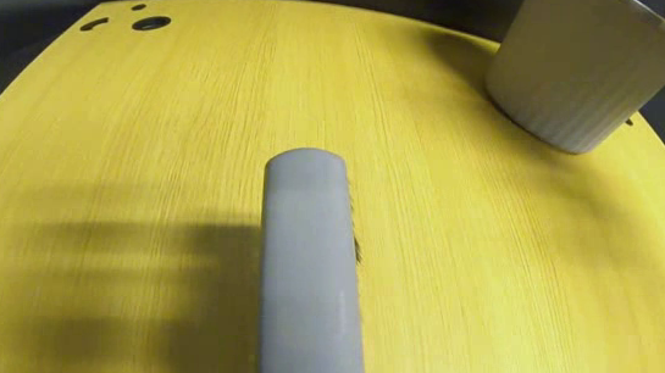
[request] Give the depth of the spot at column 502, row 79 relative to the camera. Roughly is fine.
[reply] 41 cm
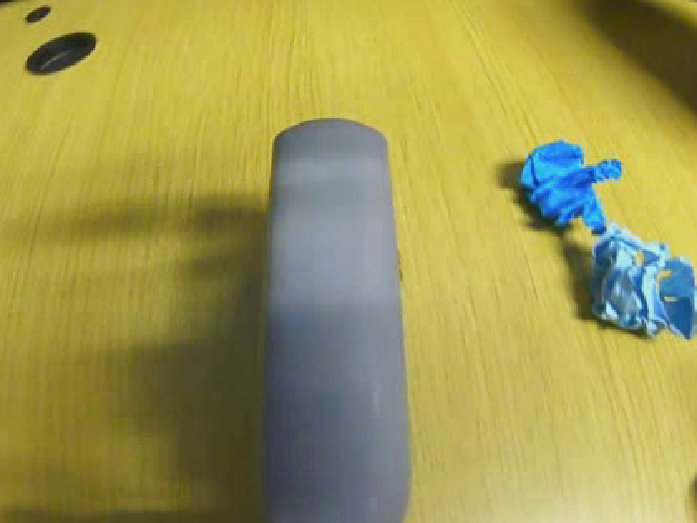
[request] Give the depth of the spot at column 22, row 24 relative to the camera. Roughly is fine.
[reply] 33 cm
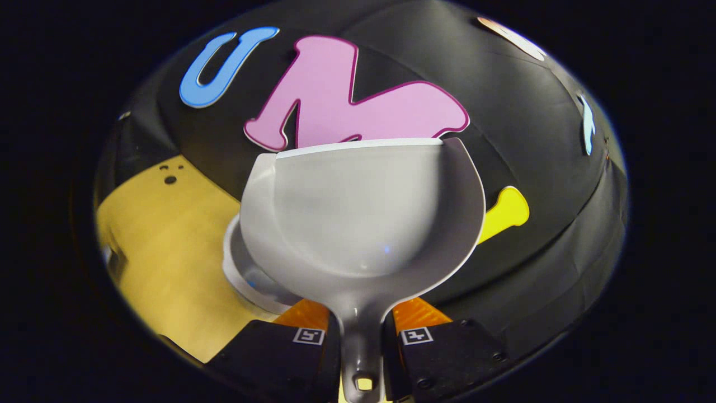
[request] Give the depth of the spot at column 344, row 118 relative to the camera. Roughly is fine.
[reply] 27 cm
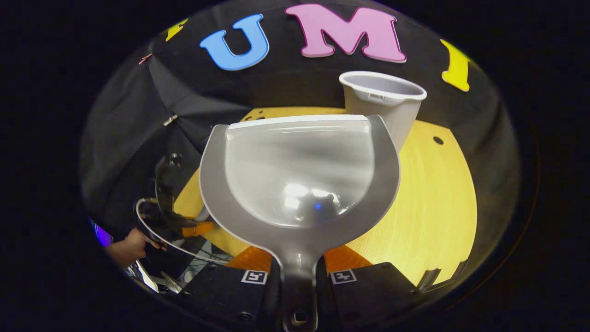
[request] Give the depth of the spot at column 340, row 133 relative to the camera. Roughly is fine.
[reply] 16 cm
